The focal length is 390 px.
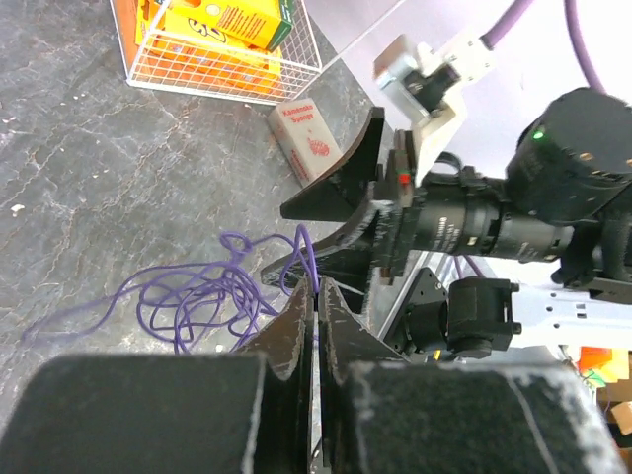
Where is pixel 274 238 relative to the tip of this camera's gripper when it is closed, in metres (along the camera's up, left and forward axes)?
(0.019, 0.053, 0.295)

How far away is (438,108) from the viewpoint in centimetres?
20.8

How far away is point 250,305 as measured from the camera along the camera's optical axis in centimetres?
40.2

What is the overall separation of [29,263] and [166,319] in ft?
0.373

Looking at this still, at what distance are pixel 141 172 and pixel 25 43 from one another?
0.468 ft

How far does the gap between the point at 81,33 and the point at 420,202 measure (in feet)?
1.217

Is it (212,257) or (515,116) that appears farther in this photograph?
(515,116)

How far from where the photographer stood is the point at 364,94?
2.095 feet

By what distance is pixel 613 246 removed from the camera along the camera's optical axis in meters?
0.233

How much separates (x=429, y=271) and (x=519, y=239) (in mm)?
348

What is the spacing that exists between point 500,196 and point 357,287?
0.109 metres

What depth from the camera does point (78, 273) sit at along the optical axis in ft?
1.032

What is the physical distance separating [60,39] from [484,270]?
0.676 m

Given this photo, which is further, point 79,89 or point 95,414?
point 79,89

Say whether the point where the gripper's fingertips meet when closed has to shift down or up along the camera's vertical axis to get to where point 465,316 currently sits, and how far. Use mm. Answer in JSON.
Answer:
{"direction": "down", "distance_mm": 68}

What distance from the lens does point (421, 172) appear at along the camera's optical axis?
0.742ft

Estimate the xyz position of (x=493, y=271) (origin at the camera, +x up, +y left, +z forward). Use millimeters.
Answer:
(-61, -315, 710)

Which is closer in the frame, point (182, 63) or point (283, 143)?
point (182, 63)

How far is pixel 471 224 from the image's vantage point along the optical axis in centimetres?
24.8

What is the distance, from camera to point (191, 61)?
1.290ft

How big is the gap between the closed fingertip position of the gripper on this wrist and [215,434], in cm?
11.3

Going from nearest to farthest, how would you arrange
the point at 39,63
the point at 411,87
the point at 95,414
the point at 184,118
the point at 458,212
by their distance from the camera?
the point at 95,414 < the point at 411,87 < the point at 458,212 < the point at 39,63 < the point at 184,118

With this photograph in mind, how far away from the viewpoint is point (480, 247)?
25.8 centimetres

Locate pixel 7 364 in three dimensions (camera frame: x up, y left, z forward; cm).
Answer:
(-9.0, 22.3, 27.2)

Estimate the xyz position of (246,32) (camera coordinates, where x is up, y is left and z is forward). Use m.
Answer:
(0.219, 0.081, 0.409)

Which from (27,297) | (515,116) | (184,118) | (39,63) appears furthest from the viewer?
(515,116)

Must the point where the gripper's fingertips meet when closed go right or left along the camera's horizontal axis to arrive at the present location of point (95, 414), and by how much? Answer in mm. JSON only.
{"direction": "left", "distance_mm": 16}
